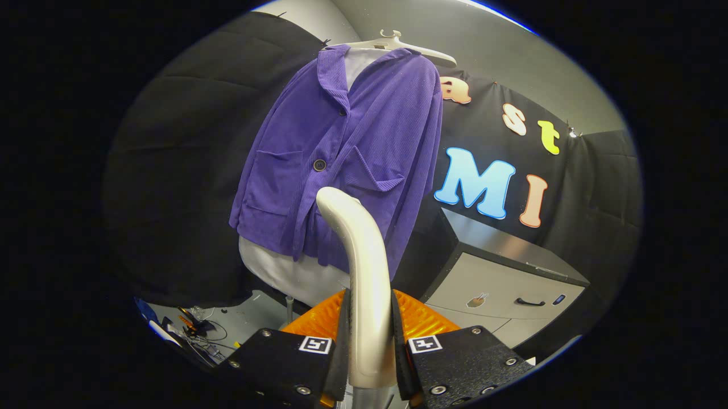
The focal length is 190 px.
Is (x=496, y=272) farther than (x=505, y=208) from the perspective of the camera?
No

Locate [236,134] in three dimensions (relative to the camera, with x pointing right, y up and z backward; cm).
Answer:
(-62.8, 41.8, -63.5)

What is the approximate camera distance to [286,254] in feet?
1.132

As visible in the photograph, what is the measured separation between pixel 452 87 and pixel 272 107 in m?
0.963

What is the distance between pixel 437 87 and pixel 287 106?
318 millimetres

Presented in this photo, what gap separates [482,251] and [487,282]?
0.271ft

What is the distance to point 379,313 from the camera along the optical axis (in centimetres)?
10.3

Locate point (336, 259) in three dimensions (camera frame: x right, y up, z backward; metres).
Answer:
(-0.061, -0.099, -0.325)

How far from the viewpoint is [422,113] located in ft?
0.921

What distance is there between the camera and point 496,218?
720 mm

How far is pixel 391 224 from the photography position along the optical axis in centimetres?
33.4

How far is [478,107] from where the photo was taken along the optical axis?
0.716 m

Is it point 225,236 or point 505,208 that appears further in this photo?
point 225,236

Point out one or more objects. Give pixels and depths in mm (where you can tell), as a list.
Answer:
- garment steamer (364, 267): 125 mm
- white shirt (296, 272): 354 mm
- purple corduroy jacket (341, 153): 285 mm
- grey cabinet (506, 284): 274 mm
- white hanger (398, 45)

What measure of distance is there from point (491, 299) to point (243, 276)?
4.441 feet

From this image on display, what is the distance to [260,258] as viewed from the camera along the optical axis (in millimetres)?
380

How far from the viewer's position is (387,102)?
0.911 ft

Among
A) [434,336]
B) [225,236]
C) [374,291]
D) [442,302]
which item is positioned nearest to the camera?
[434,336]
